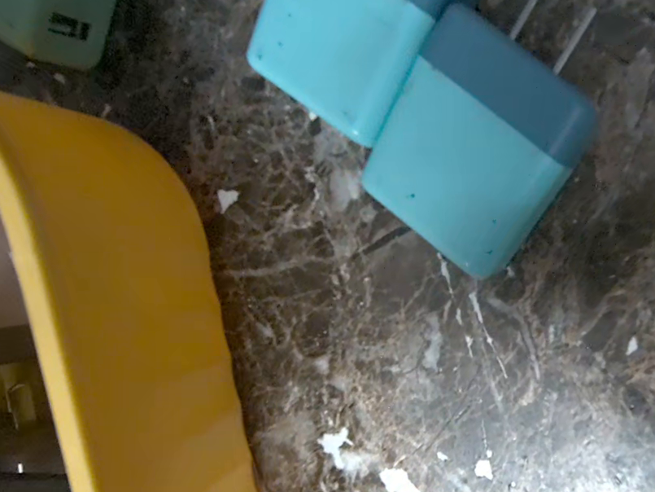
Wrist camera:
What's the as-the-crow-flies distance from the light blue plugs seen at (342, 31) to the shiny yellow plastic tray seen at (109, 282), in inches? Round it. Roughly 3 in in a straight line.
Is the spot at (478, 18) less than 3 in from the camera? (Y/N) N.
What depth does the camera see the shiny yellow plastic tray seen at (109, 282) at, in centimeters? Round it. The shiny yellow plastic tray seen at (109, 282) sits about 14 cm away.
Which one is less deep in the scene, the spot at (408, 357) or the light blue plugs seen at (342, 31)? The light blue plugs seen at (342, 31) is closer to the camera.
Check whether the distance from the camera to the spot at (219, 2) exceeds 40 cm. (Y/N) N.
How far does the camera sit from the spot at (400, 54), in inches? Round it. Estimated at 5 in.
